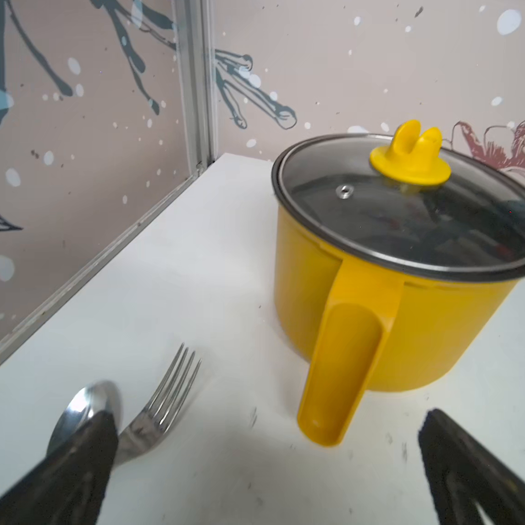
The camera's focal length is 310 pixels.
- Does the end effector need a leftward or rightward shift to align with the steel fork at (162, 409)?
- Left, no doubt.
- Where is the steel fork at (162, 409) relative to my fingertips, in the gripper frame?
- Shift 2.7 inches left, 3.5 inches down and 2.9 inches forward.
